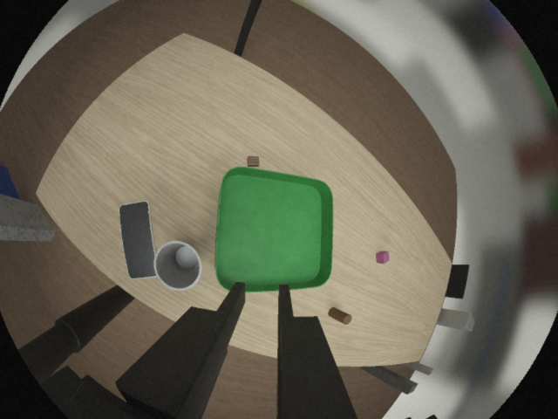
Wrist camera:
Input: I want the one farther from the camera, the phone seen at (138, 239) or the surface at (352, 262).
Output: The surface at (352, 262)
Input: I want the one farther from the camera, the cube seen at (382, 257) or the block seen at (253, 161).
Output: The cube
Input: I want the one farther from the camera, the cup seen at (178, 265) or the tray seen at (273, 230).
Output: The tray
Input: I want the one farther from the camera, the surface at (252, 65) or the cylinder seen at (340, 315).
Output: The surface at (252, 65)
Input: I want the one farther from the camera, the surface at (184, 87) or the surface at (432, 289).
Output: The surface at (432, 289)
